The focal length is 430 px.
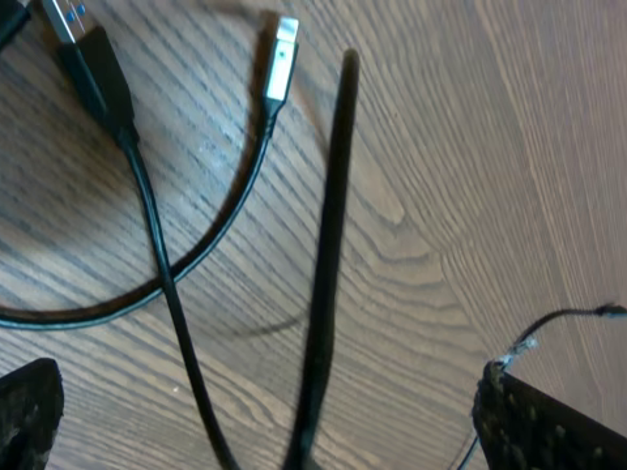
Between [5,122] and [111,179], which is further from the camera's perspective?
[111,179]

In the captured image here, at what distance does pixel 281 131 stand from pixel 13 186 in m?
0.10

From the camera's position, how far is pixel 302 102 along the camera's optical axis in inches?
6.95

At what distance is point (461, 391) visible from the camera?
0.36 metres

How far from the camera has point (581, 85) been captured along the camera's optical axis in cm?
28.2

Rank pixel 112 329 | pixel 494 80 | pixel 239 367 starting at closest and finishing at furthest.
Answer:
pixel 112 329
pixel 239 367
pixel 494 80

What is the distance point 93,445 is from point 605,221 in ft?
1.34

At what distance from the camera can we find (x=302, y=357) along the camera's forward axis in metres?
0.24

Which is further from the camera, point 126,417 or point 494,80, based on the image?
point 494,80

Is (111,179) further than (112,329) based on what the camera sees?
No

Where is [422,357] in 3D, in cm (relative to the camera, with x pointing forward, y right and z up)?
(30.4, 7.5, -8.5)

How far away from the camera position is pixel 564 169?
0.31 metres

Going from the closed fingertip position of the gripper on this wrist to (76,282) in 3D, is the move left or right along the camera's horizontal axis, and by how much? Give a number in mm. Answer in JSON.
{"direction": "left", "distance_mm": 80}

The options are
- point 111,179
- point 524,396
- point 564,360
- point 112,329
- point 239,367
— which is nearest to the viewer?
point 524,396

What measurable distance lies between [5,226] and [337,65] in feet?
0.46

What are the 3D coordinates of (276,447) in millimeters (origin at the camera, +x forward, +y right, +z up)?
(255, -23, -129)

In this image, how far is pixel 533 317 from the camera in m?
0.38

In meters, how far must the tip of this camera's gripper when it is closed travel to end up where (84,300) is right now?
0.10

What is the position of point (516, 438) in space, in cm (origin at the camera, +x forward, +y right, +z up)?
(8.4, 3.8, -3.9)

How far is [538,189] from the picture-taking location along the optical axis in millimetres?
301

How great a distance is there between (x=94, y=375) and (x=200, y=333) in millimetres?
48

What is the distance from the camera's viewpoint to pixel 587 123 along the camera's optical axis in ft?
0.99

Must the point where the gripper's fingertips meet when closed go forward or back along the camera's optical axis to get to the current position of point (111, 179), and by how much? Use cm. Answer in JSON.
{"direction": "forward", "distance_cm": 5.1}

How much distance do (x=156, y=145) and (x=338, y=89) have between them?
0.268 ft

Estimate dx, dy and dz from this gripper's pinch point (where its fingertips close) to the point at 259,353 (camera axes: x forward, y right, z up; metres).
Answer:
(0.123, -0.019, -0.027)

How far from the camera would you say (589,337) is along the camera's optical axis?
0.46 metres

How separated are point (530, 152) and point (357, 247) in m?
0.14
